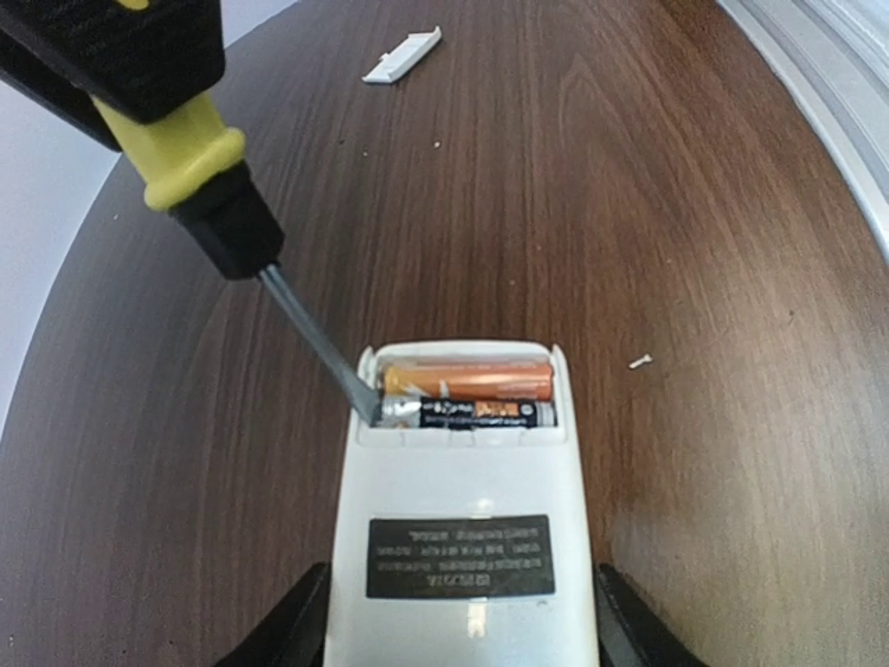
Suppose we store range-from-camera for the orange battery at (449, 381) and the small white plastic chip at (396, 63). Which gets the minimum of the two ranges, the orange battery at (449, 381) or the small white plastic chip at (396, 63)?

the orange battery

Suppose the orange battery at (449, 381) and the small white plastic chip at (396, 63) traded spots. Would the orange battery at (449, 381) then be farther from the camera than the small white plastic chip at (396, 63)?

yes

